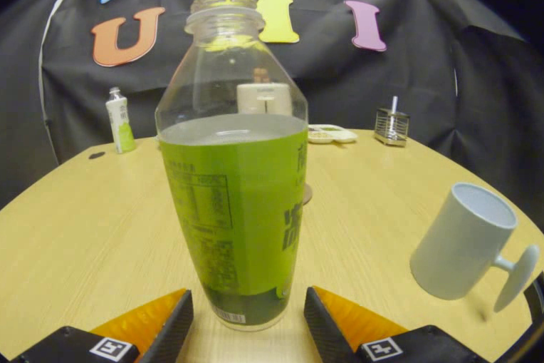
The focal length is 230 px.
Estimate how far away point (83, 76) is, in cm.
55.9
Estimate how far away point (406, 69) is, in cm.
60.3
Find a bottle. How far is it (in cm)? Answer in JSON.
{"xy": [231, 116], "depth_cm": 6.9}
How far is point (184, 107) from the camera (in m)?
0.070
